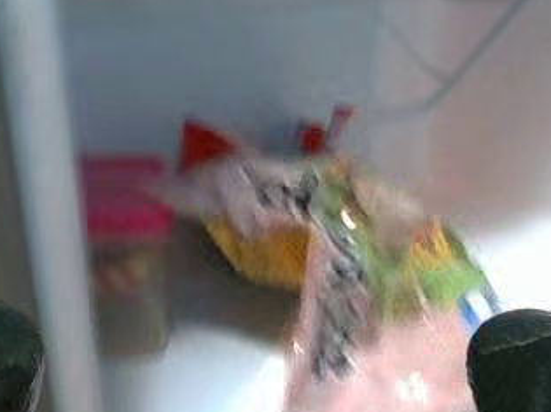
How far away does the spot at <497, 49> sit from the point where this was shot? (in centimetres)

Approximately 46 cm

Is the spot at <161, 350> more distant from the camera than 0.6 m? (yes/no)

No

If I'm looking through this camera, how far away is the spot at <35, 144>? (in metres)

Approximately 0.13 m

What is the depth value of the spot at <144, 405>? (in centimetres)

Approximately 27 cm

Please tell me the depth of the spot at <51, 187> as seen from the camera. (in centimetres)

Approximately 14 cm

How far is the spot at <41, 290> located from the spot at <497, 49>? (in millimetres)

Approximately 381 mm

